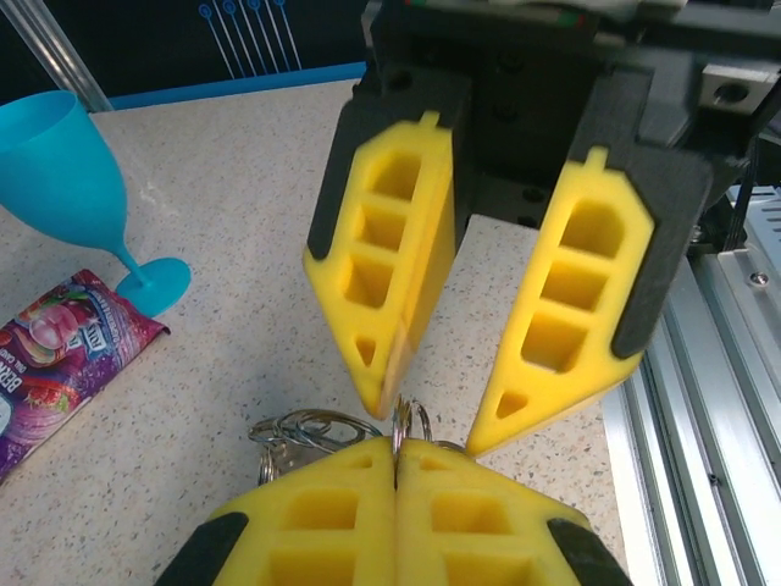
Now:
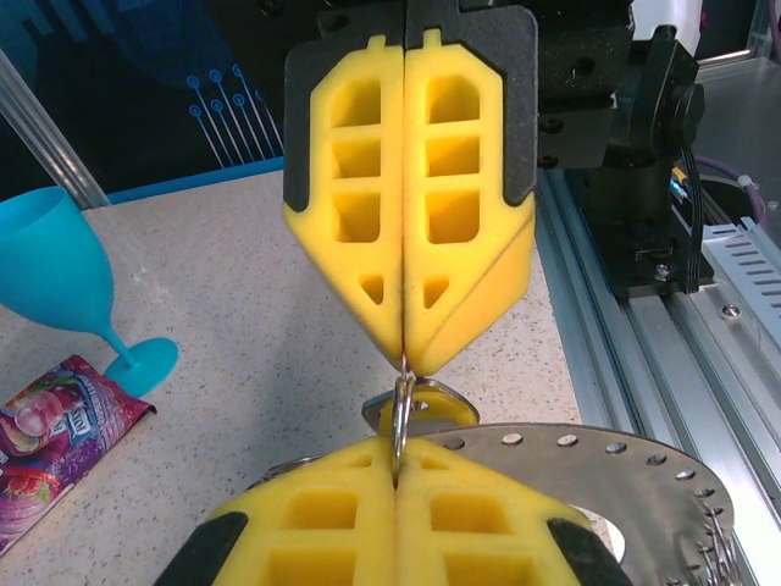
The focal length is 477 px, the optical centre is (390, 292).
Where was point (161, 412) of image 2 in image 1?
[175, 333]
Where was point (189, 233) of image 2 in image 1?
[199, 149]
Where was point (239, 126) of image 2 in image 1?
[253, 32]
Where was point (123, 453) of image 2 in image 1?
[138, 371]
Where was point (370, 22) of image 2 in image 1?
moved
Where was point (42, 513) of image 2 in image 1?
[62, 422]
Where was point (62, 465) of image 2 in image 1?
[80, 379]
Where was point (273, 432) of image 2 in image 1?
[288, 362]
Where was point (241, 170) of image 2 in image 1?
[252, 83]
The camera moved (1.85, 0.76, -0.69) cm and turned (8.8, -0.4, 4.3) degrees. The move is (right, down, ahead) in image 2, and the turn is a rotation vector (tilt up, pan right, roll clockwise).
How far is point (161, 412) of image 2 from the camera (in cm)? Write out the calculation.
In image 1: (175, 333)
Lens distortion: small
Corrected for the turn = (175, 333) rotated by (-8.8, 0.4, -4.3) degrees = (180, 425)
Parallax in x = 180 − 161 = 19 px
Pixels from centre = 180 − 390 = -210 px
Depth = (focal length × move right − pixels from centre × move ahead) ÷ parallax = (477 × 1.85 − (-210) × (-0.69)) ÷ 19 = (882.45 − 144.9) ÷ 19 = 737.55 ÷ 19 = 38.8 cm
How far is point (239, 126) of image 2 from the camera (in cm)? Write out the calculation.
In image 1: (253, 32)
Lens distortion: small
Corrected for the turn = (253, 32) rotated by (-8.8, 0.4, -4.3) degrees = (250, 131)
Parallax in x = 250 − 239 = 11 px
Pixels from centre = 250 − 390 = -140 px
Depth = (focal length × move right − pixels from centre × move ahead) ÷ parallax = (477 × 1.85 − (-140) × (-0.69)) ÷ 11 = (882.45 − 96.6) ÷ 11 = 785.85 ÷ 11 = 71.4 cm
